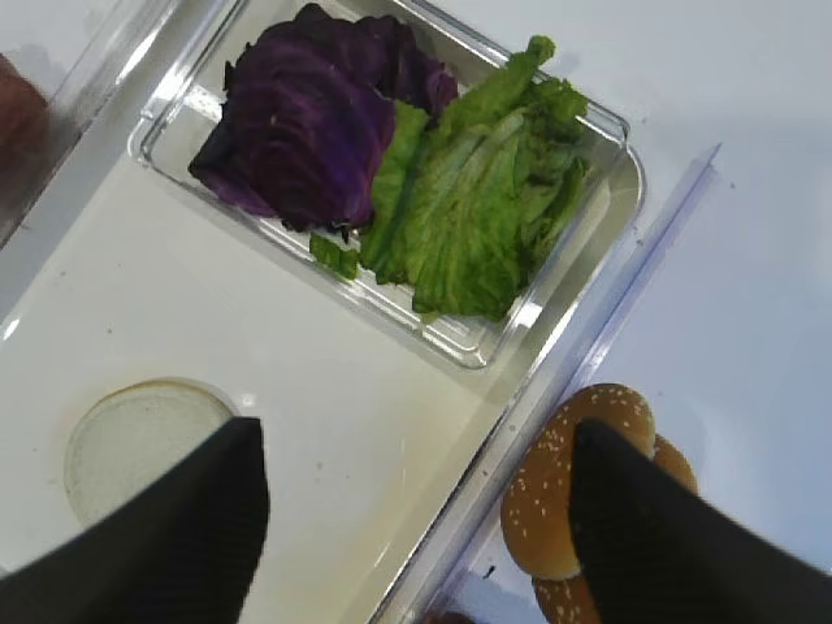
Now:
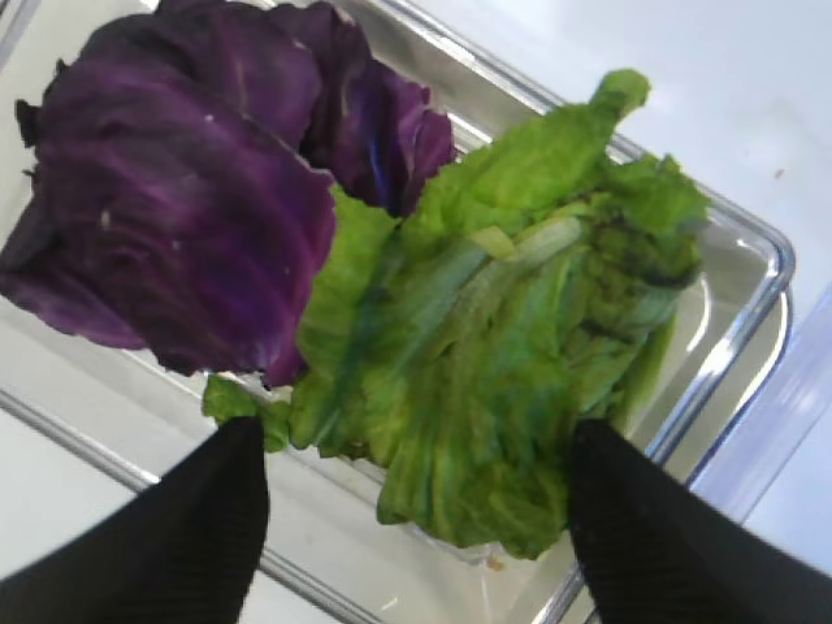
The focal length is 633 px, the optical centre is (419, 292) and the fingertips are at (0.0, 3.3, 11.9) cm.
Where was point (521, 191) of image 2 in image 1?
[493, 102]
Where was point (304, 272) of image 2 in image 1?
[376, 156]
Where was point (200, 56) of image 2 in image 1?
[323, 41]
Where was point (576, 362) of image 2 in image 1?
[524, 201]
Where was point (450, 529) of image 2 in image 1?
[456, 303]
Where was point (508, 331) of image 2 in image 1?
[488, 181]
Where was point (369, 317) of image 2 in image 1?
[410, 187]
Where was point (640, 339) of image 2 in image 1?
[558, 182]
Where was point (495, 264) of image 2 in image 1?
[480, 148]
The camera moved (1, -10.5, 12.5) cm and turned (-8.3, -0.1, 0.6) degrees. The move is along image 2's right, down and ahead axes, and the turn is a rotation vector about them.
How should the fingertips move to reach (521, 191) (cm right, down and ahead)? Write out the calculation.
Match in image 1: (493, 102)
Lens distortion: small
Without the rotation = (493, 102) rotated by (8.3, 0.1, -0.6) degrees = (496, -4)
Shift in y = -4 - 191 = -195 px
Pixels from centre = -4 - 292 = -296 px
Depth = (focal length × move down - pixels from centre × move ahead) / shift = (633 × (-10.5) - (-296) × 12.5) / (-195) = (-6646.5 - (-3700)) / (-195) = -2946.5 / (-195) = 15.1 cm
Right of the camera = (x - centre x) × depth / focal length = (521 - 419) × 15.1 / 633 = 2.4 cm
Down from the camera = (y - centre y) × depth / focal length = (191 - 292) × 15.1 / 633 = -2.4 cm
From the fingertips = (right, down, depth) - fingertips = (2.4, -2.4, 15.1) - (0.0, 3.3, 11.9) = (2.4, -5.7, 3.2) cm
Would closing now pinch that exact spot? no
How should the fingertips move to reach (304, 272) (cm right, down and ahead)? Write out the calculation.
Match in image 1: (376, 156)
Lens distortion: small
Without the rotation = (376, 156) rotated by (8.3, 0.1, -0.6) degrees = (373, 57)
Shift in y = 57 - 272 = -215 px
Pixels from centre = 57 - 292 = -235 px
Depth = (focal length × move down - pixels from centre × move ahead) / shift = (633 × (-10.5) - (-235) × 12.5) / (-215) = (-6646.5 - (-2937.5)) / (-215) = -3709 / (-215) = 17.3 cm
Right of the camera = (x - centre x) × depth / focal length = (304 - 419) × 17.3 / 633 = -3.1 cm
Down from the camera = (y - centre y) × depth / focal length = (272 - 292) × 17.3 / 633 = -0.5 cm
From the fingertips = (right, down, depth) - fingertips = (-3.1, -0.5, 17.3) - (0.0, 3.3, 11.9) = (-3.1, -3.8, 5.4) cm
Would closing now pinch that exact spot? no
